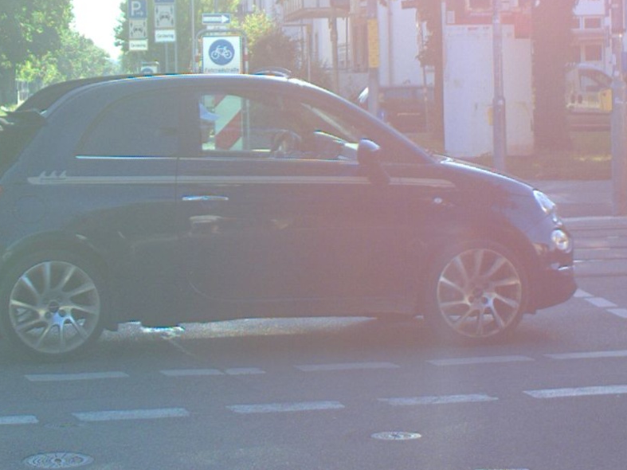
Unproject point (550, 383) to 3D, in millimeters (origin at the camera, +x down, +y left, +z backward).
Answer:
(703, -1128, -13113)

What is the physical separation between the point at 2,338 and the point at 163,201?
3.66ft

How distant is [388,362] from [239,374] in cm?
90

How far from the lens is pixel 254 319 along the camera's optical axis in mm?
14307

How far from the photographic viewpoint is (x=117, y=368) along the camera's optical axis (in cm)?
1400

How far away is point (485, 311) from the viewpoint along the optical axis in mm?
14765

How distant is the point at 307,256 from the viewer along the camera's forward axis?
14.3 meters

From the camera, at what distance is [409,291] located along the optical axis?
47.4ft

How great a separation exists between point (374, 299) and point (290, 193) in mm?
729

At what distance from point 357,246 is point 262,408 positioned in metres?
2.12

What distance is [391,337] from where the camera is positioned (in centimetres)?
1451

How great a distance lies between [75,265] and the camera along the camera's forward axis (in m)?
14.0

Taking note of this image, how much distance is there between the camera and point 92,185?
46.0 feet

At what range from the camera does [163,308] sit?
557 inches

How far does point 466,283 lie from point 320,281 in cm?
80

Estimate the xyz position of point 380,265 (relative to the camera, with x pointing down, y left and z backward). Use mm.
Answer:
(162, -355, -14487)

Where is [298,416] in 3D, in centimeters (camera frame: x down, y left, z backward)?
(80, 7, -1217)
